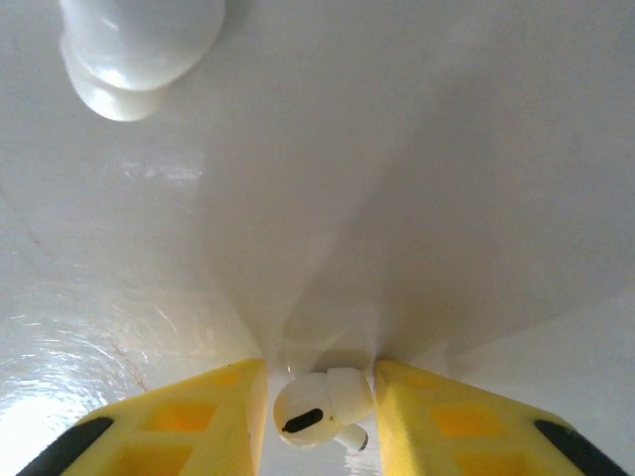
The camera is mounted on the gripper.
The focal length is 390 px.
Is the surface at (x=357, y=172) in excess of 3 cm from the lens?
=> Yes.
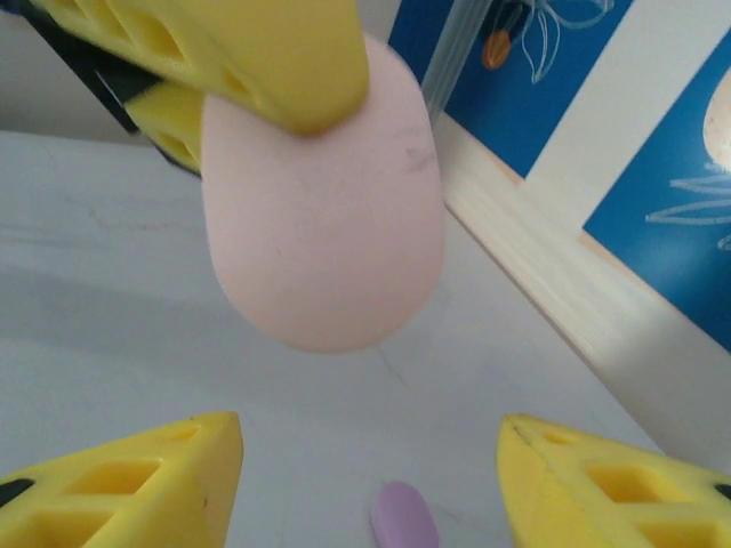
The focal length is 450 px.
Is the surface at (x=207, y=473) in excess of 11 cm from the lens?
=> No.
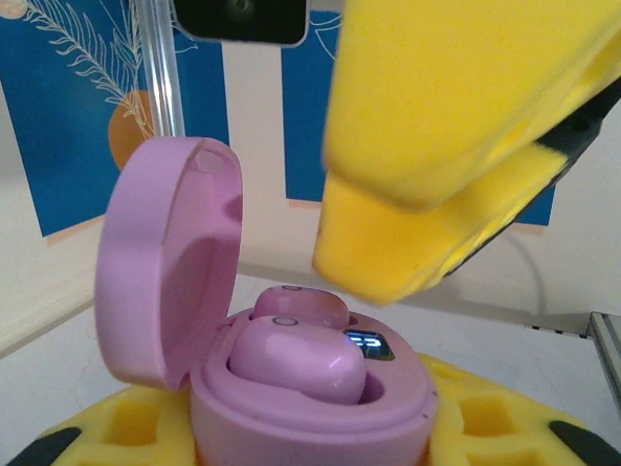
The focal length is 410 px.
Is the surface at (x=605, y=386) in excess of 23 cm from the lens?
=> Yes.
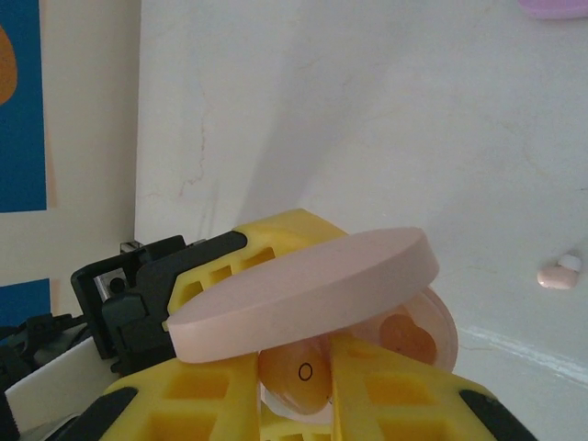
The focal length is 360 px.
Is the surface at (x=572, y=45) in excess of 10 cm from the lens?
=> Yes.
